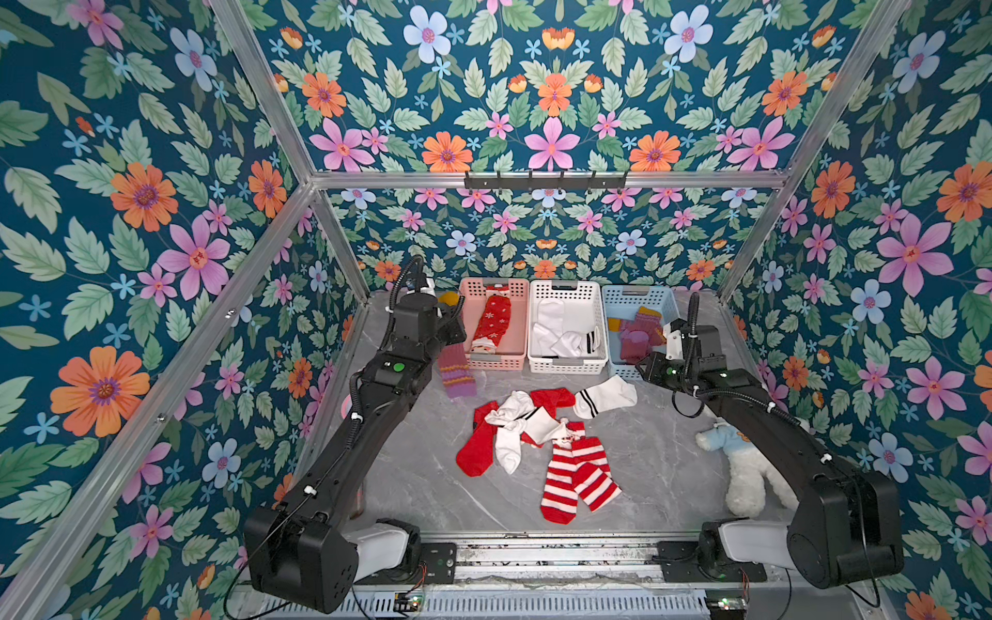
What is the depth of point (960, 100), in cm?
59.2
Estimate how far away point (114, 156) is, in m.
0.527
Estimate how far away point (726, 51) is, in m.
0.750
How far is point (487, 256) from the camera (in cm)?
115.7
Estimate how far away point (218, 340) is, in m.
0.652
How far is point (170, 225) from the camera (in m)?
0.606
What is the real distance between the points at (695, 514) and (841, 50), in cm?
99.3
